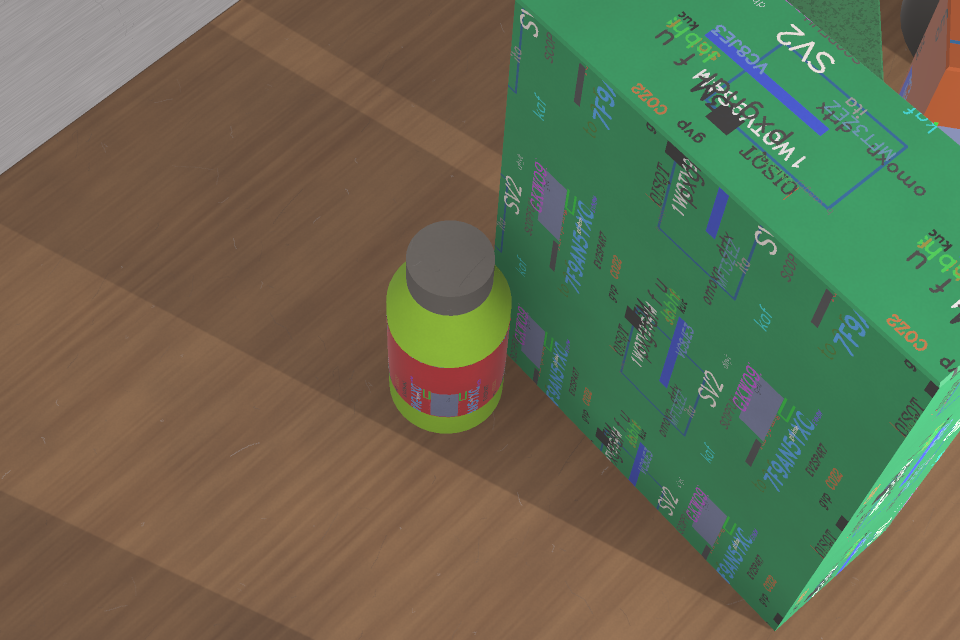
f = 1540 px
What's the as-the-crow-flies distance from the bottle at (447,329) to point (97,577)?
A) 12 inches
B) 6 inches
C) 24 inches
D) 3 inches
Answer:
B
How far off is point (97,577) from whoever took this picture?
A) 22 inches
B) 11 inches
Answer:
A
What's the camera depth reading for point (886,502)?
A) 193 inches
B) 42 inches
C) 20 inches
D) 90 inches
Answer:
C
Need the farther of point (494,480) and point (829,489) from the camera.
A) point (829,489)
B) point (494,480)
Answer:
B
From this vantage point, how far off is point (422,387)?
A) 11 inches
B) 16 inches
C) 22 inches
Answer:
C
Estimate depth: the bottle at (447,329).
A) 21 inches
B) 42 inches
C) 29 inches
D) 15 inches
Answer:
A
From where this photo was taken, how far away is point (437,361)?
A) 11 inches
B) 21 inches
C) 6 inches
Answer:
B
